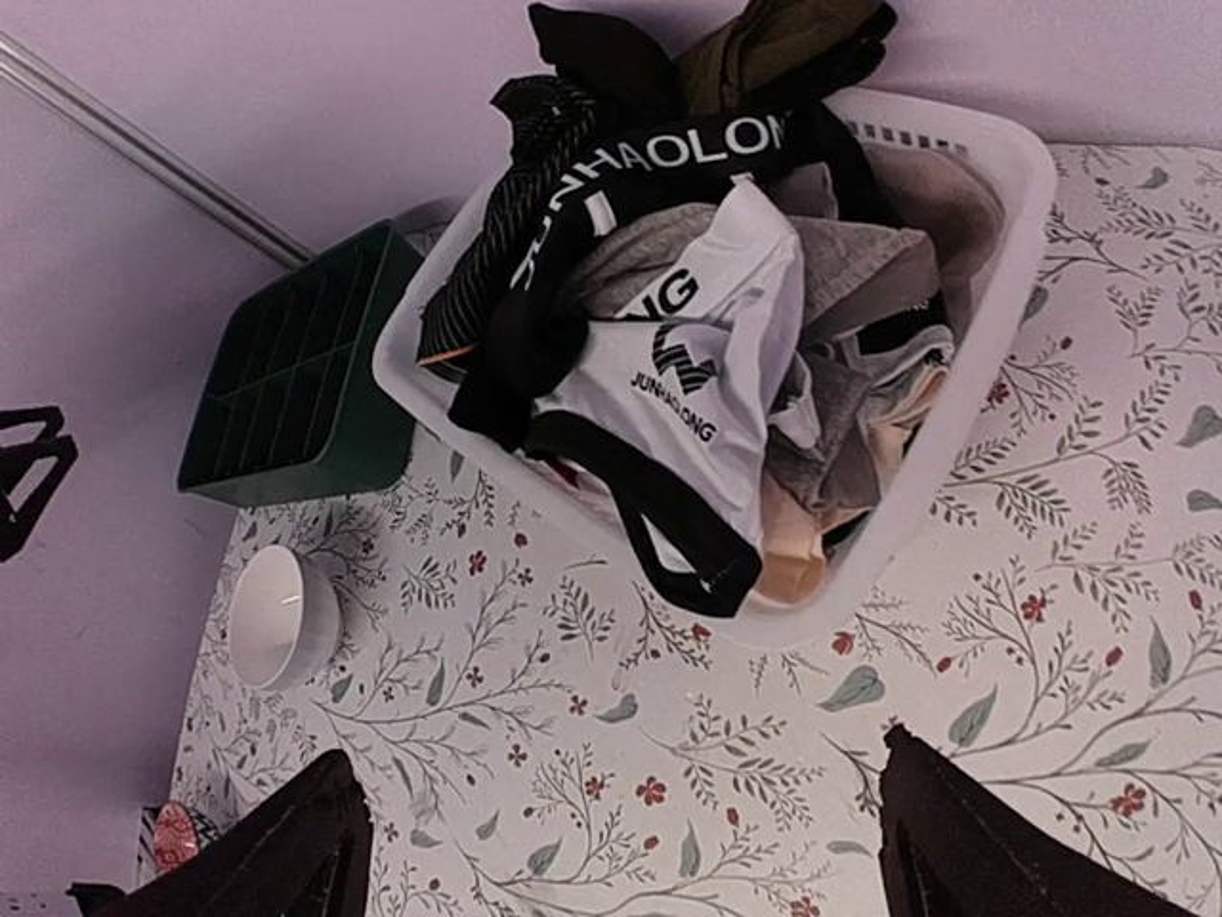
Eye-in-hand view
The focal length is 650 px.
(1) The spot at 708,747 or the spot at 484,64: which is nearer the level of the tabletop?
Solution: spot at 708,747
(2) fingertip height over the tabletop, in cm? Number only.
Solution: 23.4
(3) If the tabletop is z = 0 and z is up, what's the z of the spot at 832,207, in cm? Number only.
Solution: 9.7
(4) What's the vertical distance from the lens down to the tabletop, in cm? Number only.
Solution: 32.7
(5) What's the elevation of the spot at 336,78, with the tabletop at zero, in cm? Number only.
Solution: 20.3
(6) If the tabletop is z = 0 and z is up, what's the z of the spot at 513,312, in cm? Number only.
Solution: 14.8
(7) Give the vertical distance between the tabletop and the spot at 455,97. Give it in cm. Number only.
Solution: 13.5
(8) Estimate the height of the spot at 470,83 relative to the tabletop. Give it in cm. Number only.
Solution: 14.2
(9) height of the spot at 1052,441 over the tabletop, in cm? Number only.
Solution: 0.0
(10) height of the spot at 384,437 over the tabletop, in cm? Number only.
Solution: 3.1
